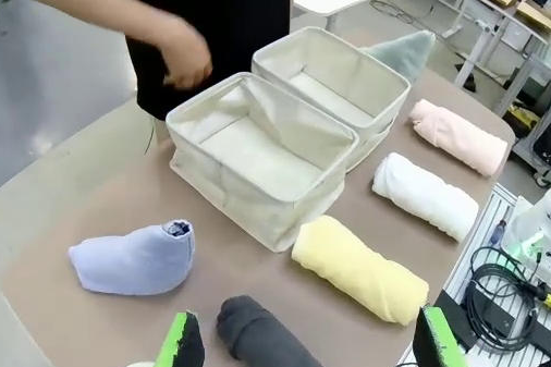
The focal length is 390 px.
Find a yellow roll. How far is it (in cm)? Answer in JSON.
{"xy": [360, 269], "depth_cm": 59.5}
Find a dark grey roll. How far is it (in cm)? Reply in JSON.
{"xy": [278, 359], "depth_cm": 49.3}
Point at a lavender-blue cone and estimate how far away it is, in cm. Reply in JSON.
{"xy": [136, 258], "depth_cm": 49.8}
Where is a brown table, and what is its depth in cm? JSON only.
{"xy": [54, 313], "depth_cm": 52.4}
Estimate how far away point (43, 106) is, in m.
1.894
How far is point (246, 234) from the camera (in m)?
0.671
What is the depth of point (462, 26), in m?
3.451
